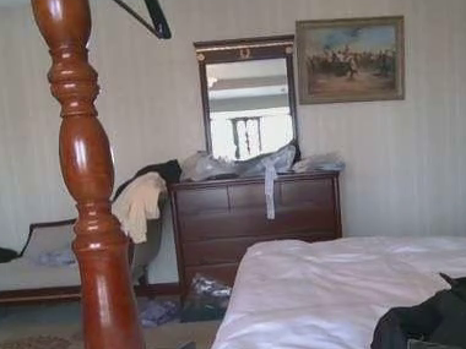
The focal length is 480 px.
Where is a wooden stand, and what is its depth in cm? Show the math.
Position in the image: (60, 4)
Edge pixels: (60, 158), (109, 151)
Size in pixels = sqrt((109 - 60)^2 + (158 - 151)^2) = 49 px
True size: about 7.3 cm
Depth = focal length * true size / size in pixels = 480 * 7.3 / 49 = 71.5 cm
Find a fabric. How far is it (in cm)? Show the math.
Position in the image: (136, 206)
Edge pixels: (124, 191), (158, 217)
Size in pixels = sqrt((158 - 124)^2 + (217 - 191)^2) = 43 px
True size: about 28.1 cm
Depth = focal length * true size / size in pixels = 480 * 28.1 / 43 = 313.7 cm
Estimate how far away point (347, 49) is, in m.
3.659
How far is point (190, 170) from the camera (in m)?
3.372
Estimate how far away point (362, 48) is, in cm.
366.0
